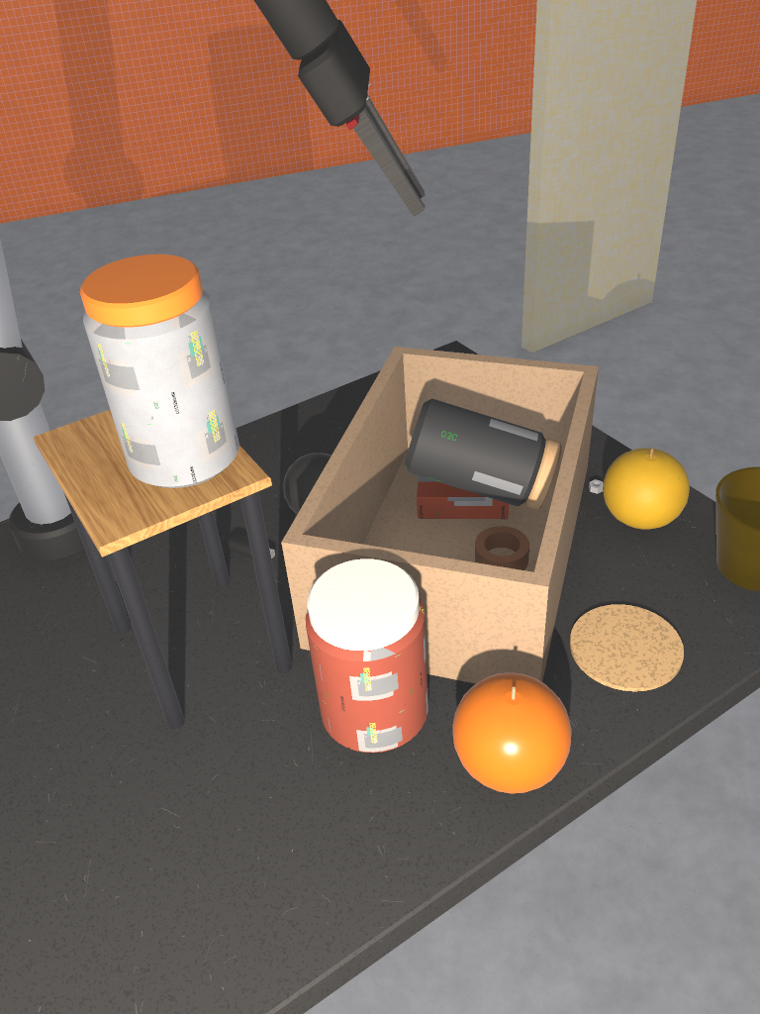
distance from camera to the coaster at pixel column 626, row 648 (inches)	27.8
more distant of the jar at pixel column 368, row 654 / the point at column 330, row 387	point at column 330, row 387
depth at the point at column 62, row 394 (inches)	94.0
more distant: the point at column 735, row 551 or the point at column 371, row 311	point at column 371, row 311
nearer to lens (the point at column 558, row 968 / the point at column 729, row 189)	point at column 558, row 968
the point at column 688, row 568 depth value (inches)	30.6
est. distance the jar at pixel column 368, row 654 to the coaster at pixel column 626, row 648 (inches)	9.6
